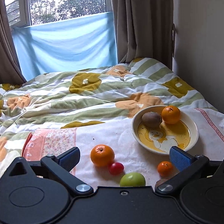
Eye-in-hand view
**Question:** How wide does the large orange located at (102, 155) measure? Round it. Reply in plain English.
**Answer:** Best guess: 6 cm.

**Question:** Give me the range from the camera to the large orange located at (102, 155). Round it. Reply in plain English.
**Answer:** The camera is 30 cm from the large orange located at (102, 155).

